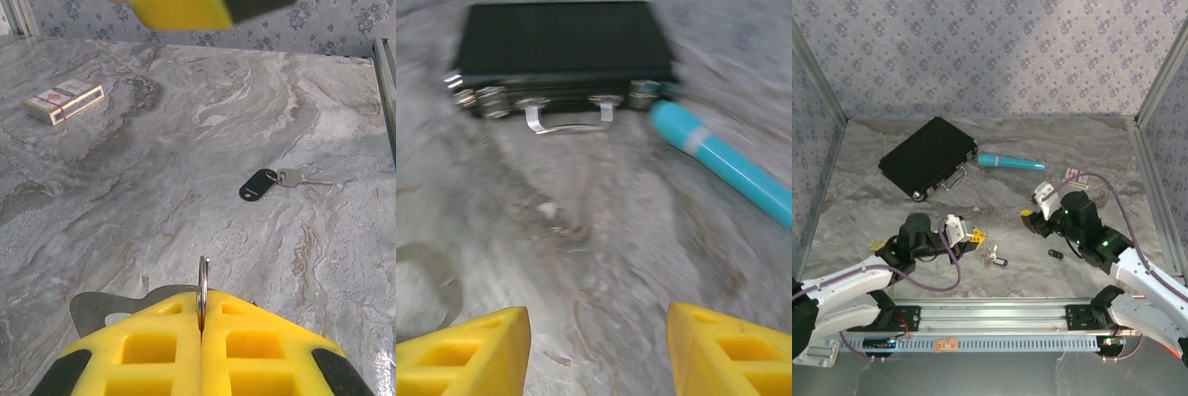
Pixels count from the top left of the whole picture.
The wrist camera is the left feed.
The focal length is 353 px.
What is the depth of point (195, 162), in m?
0.374
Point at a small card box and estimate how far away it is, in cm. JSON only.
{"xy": [64, 100], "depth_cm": 45.2}
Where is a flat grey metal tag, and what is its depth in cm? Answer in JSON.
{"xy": [105, 308], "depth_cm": 25.5}
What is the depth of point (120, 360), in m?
0.064
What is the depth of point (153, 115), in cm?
45.1
